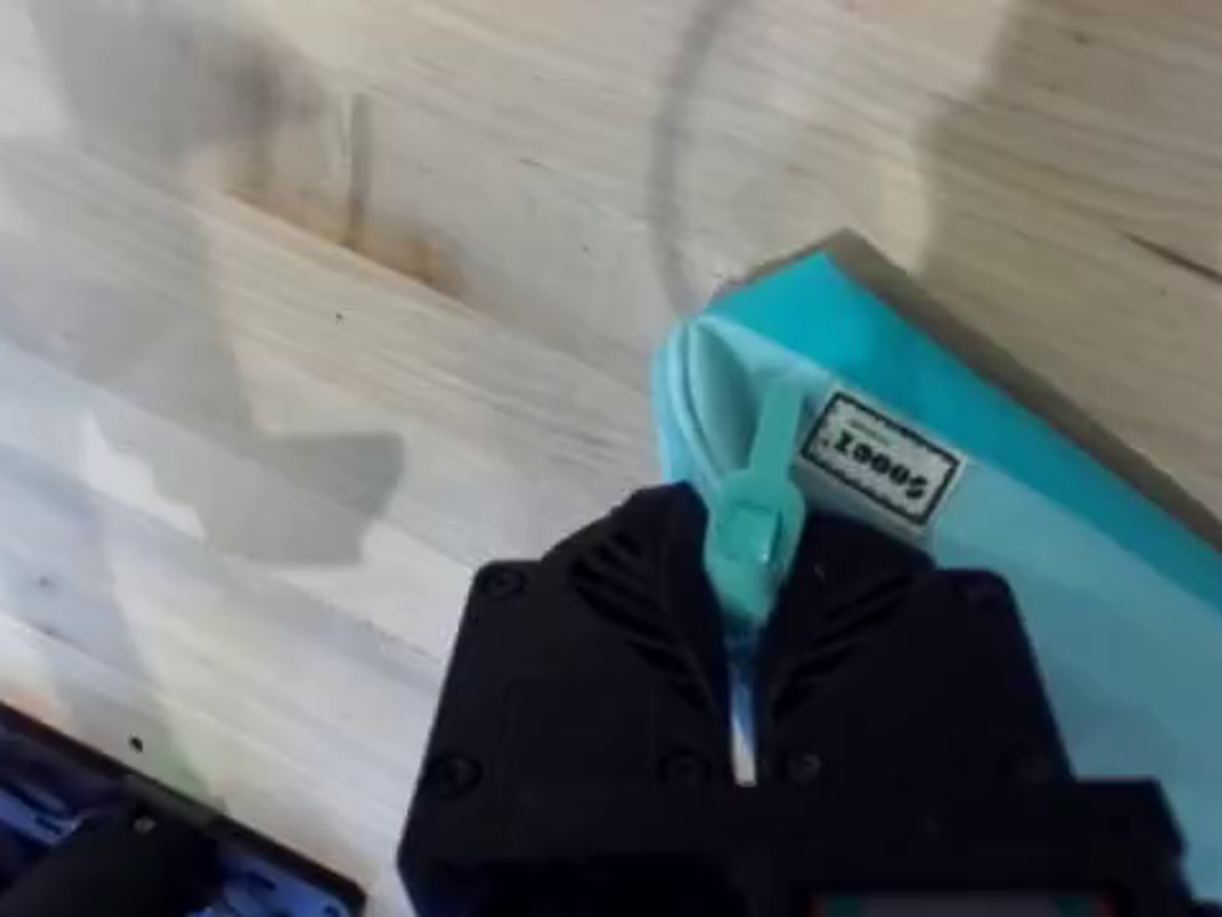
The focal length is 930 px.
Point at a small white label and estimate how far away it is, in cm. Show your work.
Pixel: (866, 449)
Opposite edges: (818, 422), (944, 495)
Apparent span = √((944 − 818)² + (495 − 422)²) = 146 px
Physical span ≈ 3.1 cm
Depth = focal length × physical span ÷ apparent span = 930 × 3.1 ÷ 146 = 19.7 cm
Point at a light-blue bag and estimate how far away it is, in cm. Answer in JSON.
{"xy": [1213, 699], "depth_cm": 20.3}
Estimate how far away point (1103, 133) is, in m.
0.210
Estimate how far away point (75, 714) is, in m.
0.414
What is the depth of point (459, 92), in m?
0.247
